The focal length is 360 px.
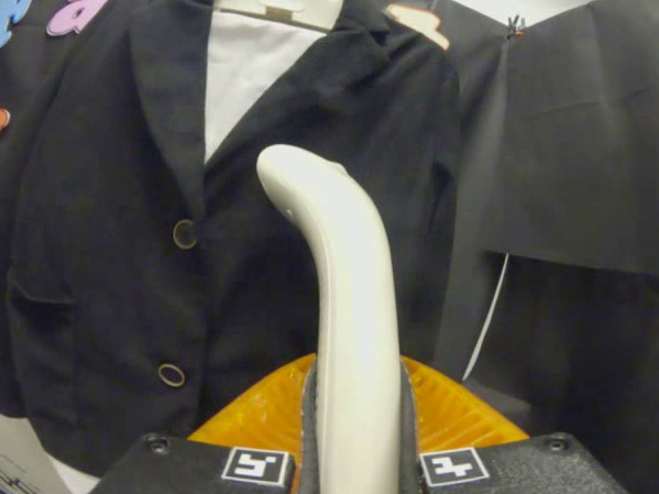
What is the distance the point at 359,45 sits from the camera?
0.865ft

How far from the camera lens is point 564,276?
65.5 centimetres

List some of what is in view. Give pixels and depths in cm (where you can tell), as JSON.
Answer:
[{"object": "white shirt", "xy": [239, 74], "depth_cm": 26.3}, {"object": "dark jacket", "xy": [123, 233], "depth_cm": 23.3}, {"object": "thin white cord", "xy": [491, 310]}, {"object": "garment steamer", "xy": [343, 299]}]

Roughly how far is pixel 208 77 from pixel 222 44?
0.042m

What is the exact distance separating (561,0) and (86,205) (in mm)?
1642

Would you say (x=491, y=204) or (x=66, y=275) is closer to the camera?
(x=66, y=275)

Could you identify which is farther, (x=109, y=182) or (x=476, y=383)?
(x=476, y=383)

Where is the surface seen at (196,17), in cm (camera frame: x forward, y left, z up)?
(24.4, 13.3, 23.8)

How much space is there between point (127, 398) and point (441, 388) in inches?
9.94

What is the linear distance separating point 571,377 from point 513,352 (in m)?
0.200

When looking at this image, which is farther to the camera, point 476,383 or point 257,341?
point 476,383

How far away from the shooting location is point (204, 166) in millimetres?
245

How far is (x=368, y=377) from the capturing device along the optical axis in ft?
0.330

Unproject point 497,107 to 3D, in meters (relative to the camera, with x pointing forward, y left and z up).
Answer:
(0.819, -0.457, 0.434)

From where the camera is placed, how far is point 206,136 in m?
0.257

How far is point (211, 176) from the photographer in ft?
0.815

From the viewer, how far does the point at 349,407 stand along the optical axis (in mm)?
94

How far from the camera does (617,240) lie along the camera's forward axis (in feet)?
1.485
